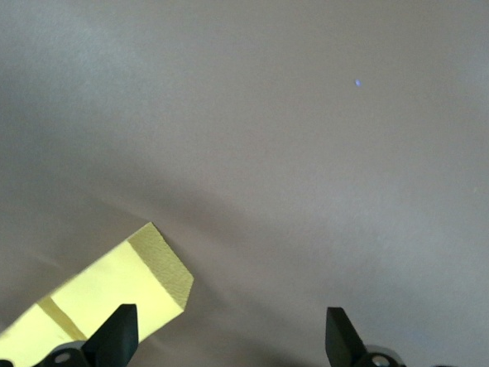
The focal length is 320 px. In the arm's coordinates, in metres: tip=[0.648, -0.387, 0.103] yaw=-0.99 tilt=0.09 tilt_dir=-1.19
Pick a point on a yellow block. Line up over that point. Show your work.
Yellow block: pixel (142, 273)
Where the gripper would land: (229, 263)
Error right in the image ≈ -0.056 m
Error up in the image ≈ 0.013 m (measured in the arm's xy plane; from this camera angle, the point appears below the landing spot)
Image right, in the arm's axes = (cos(yaw), sin(yaw)) = (cos(-0.99), sin(-0.99)) = (0.549, -0.836)
Image up, in the arm's axes = (-sin(yaw), cos(yaw)) = (0.836, 0.549)
Move = error right × image right + error up × image up = -0.056 × (0.549, -0.836) + 0.013 × (0.836, 0.549) = (-0.020, 0.054) m
New position = tip + move = (0.648, -0.387) + (-0.020, 0.054) = (0.628, -0.333) m
Length of the move = √((-0.020)² + 0.054²) = 0.058 m
Lined up before the move (within 0.02 m)? 0.058 ≥ 0.02, so no
